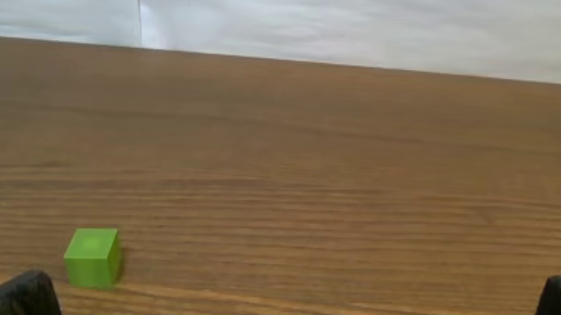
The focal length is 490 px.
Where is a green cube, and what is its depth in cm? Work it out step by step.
Location: (94, 257)
Edges: (93, 229), (93, 287)
Span in the image = 287 - 229 = 58 px
Actual span ≈ 3.7 cm
Distance = focal length × actual span / span in the image = 490 × 3.7 / 58 = 31.3 cm
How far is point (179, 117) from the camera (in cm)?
49.6
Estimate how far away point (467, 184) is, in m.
0.43
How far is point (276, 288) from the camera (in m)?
0.32
